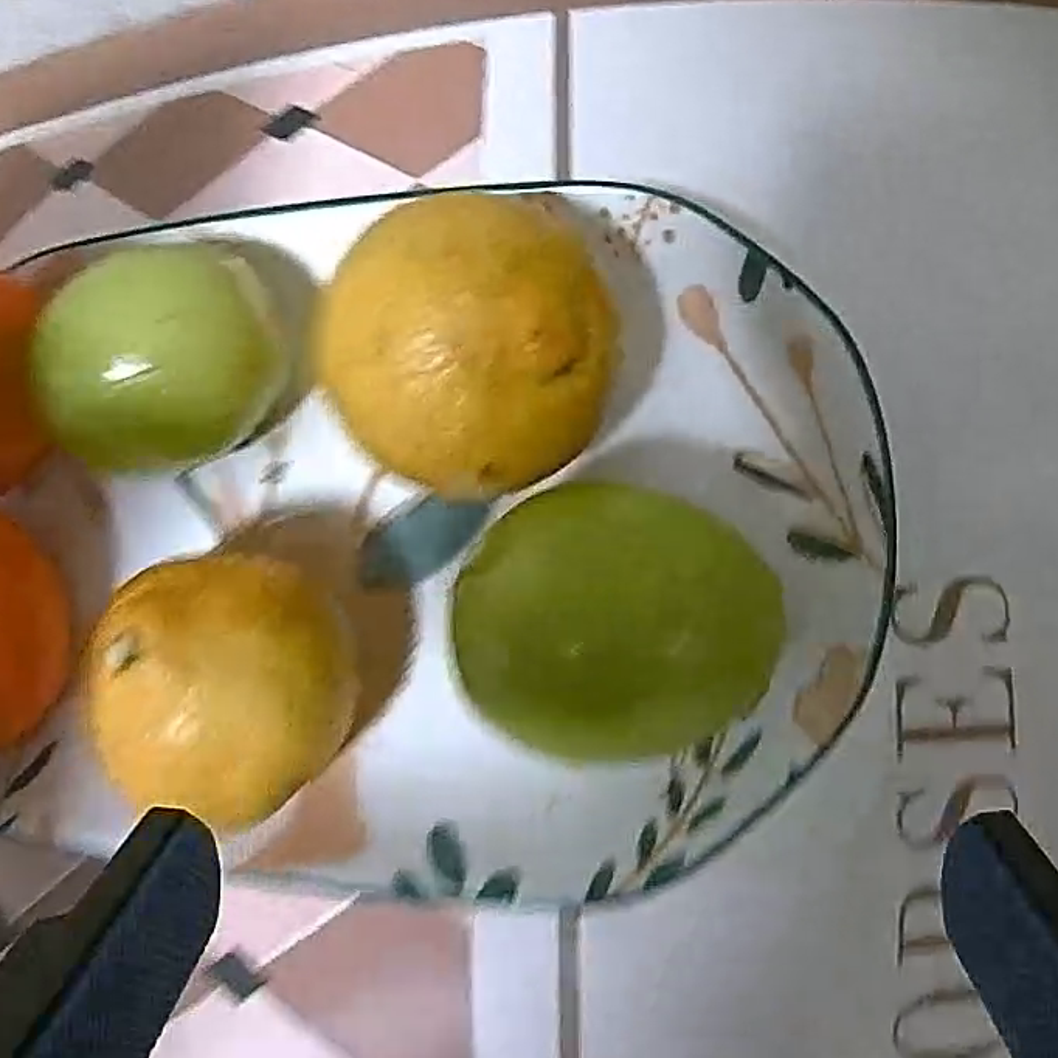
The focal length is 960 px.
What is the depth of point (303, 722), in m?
0.173
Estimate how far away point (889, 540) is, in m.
0.180
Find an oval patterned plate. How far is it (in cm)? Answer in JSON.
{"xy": [742, 401], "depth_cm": 20.7}
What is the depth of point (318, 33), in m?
0.264
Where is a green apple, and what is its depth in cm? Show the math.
Pixel: (622, 624)
Edge pixels: (450, 622), (784, 622)
Size in the image = 784 − 450 = 334 px
Actual size ≈ 5.9 cm
Depth = focal length × actual size ÷ size in the image = 960 × 5.9 ÷ 334 = 17.0 cm
